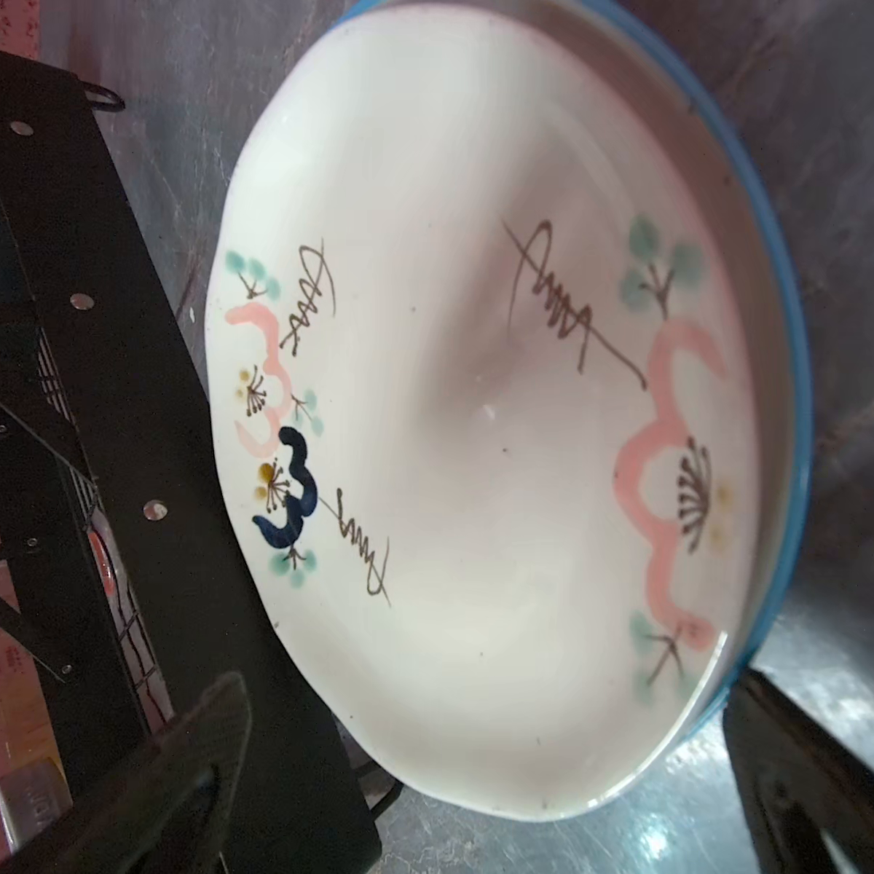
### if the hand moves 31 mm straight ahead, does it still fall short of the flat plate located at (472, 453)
Yep

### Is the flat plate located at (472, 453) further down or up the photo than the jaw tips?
Up

